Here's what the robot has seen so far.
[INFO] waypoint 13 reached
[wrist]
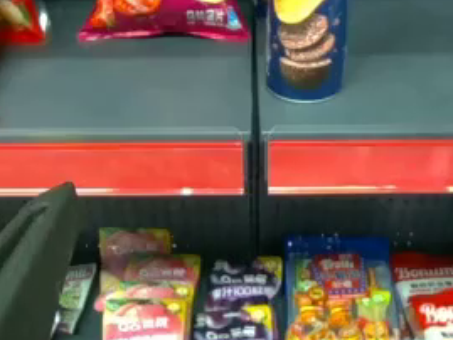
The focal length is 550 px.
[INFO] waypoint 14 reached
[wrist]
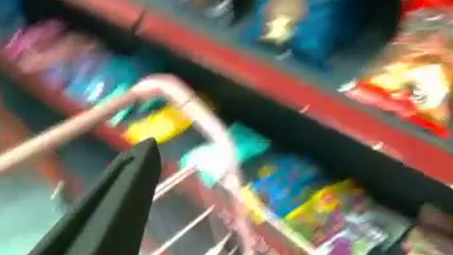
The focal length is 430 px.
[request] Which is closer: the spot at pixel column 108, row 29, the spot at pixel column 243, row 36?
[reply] spot at pixel column 243, row 36
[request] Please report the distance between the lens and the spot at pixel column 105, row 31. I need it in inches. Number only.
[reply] 64.3
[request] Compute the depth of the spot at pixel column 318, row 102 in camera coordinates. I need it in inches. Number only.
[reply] 27.8
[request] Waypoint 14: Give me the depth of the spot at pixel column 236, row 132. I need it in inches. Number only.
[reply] 48.2
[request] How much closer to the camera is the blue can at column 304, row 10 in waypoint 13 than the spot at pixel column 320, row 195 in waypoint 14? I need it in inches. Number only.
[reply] 24.2
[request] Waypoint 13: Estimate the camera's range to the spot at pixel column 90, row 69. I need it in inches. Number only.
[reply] 20.9
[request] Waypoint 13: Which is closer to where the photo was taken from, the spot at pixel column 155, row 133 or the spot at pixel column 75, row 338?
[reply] spot at pixel column 155, row 133
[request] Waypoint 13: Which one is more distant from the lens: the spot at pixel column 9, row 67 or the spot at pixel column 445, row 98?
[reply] spot at pixel column 9, row 67
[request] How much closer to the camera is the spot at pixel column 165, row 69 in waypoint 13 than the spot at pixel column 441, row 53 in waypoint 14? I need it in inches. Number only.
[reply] 4.7
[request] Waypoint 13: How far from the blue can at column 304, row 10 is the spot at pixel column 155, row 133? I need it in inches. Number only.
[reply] 5.6
